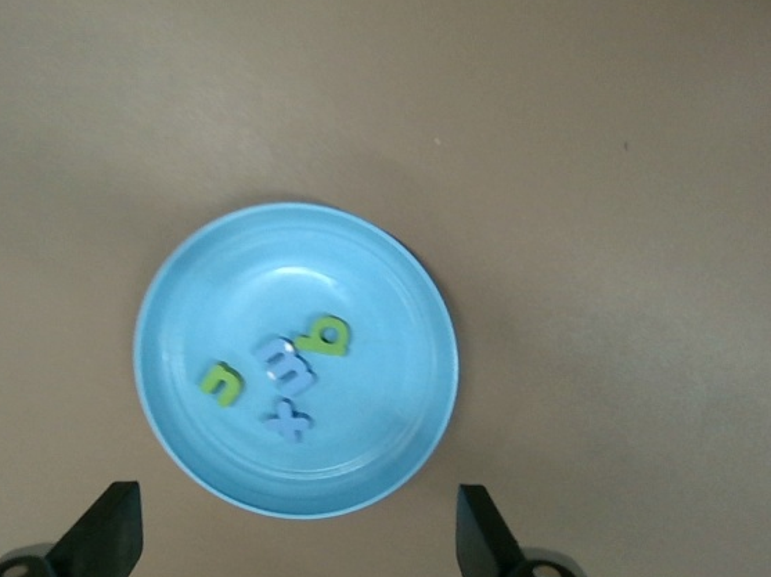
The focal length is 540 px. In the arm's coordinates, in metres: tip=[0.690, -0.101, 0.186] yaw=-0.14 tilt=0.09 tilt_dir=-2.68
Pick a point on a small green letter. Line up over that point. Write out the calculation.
Small green letter: at (222, 378)
Spot straight below the gripper: (337, 370)
Gap right in the image ≈ -0.074 m
Gap up in the image ≈ -0.005 m
Image right, in the arm's axes = (cos(yaw), sin(yaw)) = (cos(-0.14), sin(-0.14)) = (0.990, -0.140)
Image up, in the arm's axes = (-sin(yaw), cos(yaw)) = (0.140, 0.990)
Move = gap right * image right + gap up * image up = -0.074 * (0.990, -0.140) + (-0.005) * (0.140, 0.990) = (-0.074, 0.005) m
Goal = tip + move = (0.690, -0.101) + (-0.074, 0.005) = (0.616, -0.096) m
Length of the move = sqrt((-0.074)^2 + 0.005^2) = 0.074 m
Lined up before moving (within 0.02 m)? 0.074 >= 0.02, so no
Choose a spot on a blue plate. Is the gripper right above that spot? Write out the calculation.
Blue plate: at (295, 350)
Spot straight below the gripper: (337, 370)
Gap right in the image ≈ -0.026 m
Gap up in the image ≈ 0.013 m
Image right, in the arm's axes = (cos(yaw), sin(yaw)) = (cos(-0.14), sin(-0.14)) = (0.990, -0.140)
Image up, in the arm's axes = (-sin(yaw), cos(yaw)) = (0.140, 0.990)
Move = gap right * image right + gap up * image up = -0.026 * (0.990, -0.140) + 0.013 * (0.140, 0.990) = (-0.024, 0.017) m
Goal = tip + move = (0.690, -0.101) + (-0.024, 0.017) = (0.666, -0.084) m
Length of the move = sqrt((-0.024)^2 + 0.017^2) = 0.029 m
Lined up (within 0.02 m)? 0.029 >= 0.02, so no
